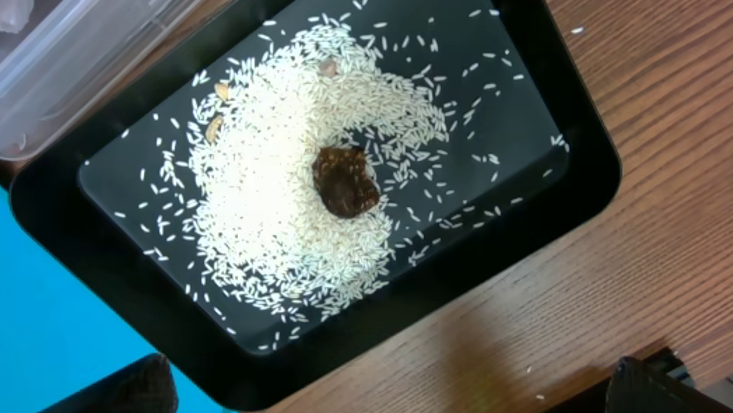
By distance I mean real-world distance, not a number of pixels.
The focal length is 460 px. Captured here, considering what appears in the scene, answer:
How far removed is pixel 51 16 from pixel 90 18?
1.6 cm

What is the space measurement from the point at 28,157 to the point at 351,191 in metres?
0.180

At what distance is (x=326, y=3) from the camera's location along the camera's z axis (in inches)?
9.30

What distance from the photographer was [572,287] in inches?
12.06

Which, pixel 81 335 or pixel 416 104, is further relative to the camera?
pixel 81 335

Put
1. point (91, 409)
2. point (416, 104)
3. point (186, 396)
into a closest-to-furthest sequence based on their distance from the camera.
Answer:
point (91, 409), point (416, 104), point (186, 396)

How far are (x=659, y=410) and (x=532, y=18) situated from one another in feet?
0.638

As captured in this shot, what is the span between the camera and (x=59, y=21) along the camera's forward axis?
0.234m

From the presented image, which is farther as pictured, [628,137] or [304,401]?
[304,401]

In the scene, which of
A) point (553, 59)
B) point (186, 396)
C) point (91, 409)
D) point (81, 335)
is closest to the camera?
point (91, 409)

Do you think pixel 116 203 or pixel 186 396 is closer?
pixel 116 203

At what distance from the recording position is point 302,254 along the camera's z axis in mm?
287

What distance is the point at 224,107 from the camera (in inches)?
10.01

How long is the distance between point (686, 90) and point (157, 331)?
344 mm

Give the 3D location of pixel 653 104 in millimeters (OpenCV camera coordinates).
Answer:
(172, -61, 261)

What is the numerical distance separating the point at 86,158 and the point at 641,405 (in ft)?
0.934

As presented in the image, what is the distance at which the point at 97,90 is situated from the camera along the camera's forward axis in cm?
24.8

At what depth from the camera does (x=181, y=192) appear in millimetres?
272

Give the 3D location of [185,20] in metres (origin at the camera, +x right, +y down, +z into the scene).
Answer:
(-0.092, -0.095, 0.238)

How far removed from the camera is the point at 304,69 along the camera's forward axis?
0.812 ft

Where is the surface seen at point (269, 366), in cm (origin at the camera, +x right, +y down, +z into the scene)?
(-6.6, 10.9, 31.2)

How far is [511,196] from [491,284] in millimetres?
65

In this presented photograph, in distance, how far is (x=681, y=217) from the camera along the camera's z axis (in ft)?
0.947
